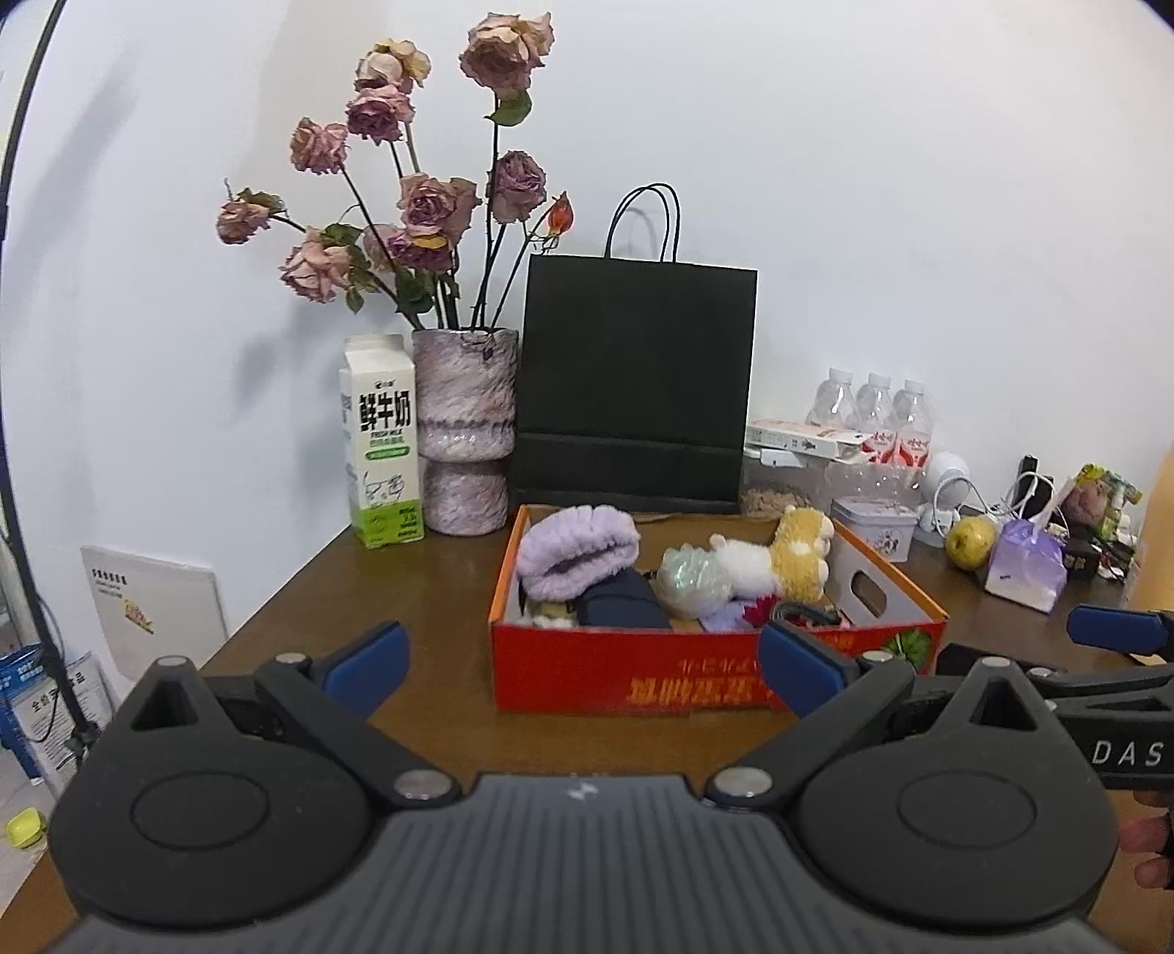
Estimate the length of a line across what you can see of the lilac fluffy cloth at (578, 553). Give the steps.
Actual size ≈ 6.4 cm
Edges: (554, 513), (595, 583)
Size in the image = √((595 − 554)² + (583 − 513)²) = 81 px
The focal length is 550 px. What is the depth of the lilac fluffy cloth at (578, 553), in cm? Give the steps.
Distance = focal length × actual size / size in the image = 550 × 6.4 / 81 = 43.5 cm
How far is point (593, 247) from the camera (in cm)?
64.7
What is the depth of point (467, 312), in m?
0.665
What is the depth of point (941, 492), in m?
0.652
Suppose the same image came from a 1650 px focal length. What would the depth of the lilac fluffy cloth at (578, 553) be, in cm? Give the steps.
Distance = focal length × actual size / size in the image = 1650 × 6.4 / 81 = 130.4 cm
